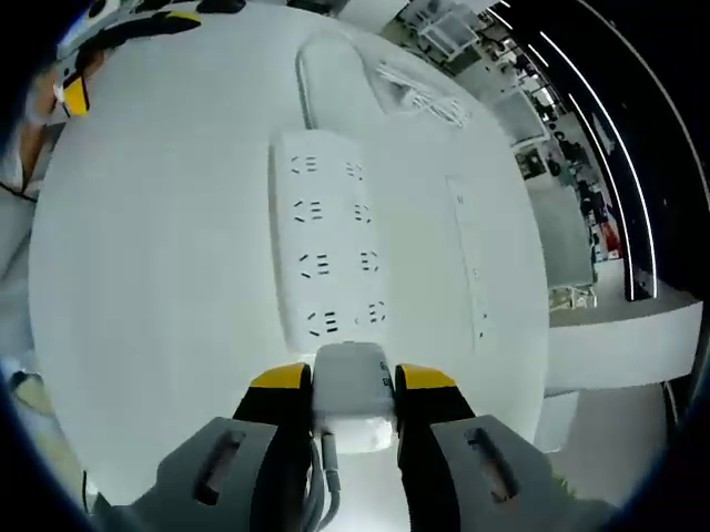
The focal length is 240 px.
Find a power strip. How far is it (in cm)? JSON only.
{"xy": [330, 255], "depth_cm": 18.2}
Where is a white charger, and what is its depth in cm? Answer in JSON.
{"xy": [353, 394], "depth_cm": 8.1}
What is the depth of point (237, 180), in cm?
18.1
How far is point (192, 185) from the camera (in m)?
0.158
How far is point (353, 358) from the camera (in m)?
0.102
